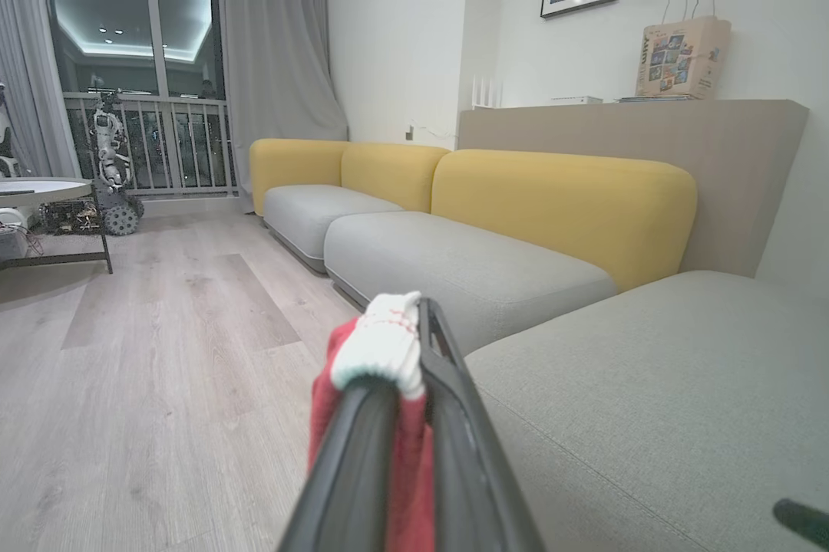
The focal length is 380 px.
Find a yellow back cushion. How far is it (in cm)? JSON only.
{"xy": [598, 208], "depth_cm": 124.4}
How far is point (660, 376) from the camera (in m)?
0.576
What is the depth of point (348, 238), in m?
1.560
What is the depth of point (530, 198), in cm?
146.8
